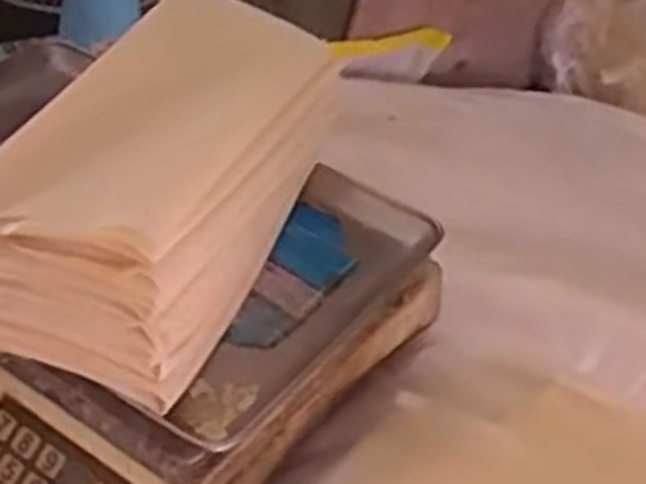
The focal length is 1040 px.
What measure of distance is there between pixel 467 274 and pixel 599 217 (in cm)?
13.3

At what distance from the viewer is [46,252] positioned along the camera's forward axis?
1.567 ft

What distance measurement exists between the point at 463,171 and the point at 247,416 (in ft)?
1.302

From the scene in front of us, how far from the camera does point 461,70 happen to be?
3.543 feet

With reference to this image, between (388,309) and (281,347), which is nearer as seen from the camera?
(281,347)

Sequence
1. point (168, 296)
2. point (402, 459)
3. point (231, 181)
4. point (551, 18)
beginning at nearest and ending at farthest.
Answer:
point (168, 296) < point (231, 181) < point (402, 459) < point (551, 18)

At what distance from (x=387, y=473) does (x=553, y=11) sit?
2.208ft

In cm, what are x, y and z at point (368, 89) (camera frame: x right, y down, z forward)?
(4.1, -14.0, 96.1)

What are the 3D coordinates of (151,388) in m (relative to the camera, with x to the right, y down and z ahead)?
(-0.081, 0.069, 0.483)

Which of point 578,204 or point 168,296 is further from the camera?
point 578,204

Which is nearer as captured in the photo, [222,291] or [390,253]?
[222,291]

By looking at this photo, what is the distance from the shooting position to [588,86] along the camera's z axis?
42.87 inches

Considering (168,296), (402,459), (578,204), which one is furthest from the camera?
(578,204)

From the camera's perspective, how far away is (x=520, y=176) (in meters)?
0.853

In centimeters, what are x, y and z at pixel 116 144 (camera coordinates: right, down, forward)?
(-10.8, -5.1, 53.8)

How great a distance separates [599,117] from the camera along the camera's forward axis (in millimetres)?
982

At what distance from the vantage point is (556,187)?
842 mm

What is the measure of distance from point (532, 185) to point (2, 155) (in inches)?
18.14

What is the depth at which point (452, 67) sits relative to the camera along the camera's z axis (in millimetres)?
1065

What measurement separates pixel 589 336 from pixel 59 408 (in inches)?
13.80

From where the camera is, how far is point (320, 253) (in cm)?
61.3

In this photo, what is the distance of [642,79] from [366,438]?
23.59 inches

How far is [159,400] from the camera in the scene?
1.598 ft
